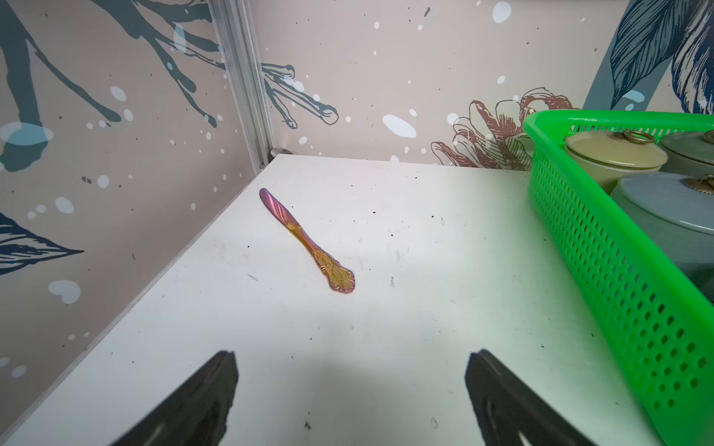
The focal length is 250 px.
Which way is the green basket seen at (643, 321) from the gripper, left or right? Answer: right
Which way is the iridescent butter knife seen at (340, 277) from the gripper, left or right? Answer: left
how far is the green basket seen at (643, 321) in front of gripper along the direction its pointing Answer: ~4.9 centimeters
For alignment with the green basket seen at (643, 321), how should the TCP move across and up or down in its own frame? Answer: 18.1 centimeters to the right; 3.6 centimeters down
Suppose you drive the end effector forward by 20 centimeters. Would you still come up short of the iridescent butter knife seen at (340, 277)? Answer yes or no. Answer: no
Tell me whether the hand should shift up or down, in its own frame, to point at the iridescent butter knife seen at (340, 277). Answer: down
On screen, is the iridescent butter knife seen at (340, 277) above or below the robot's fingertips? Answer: above
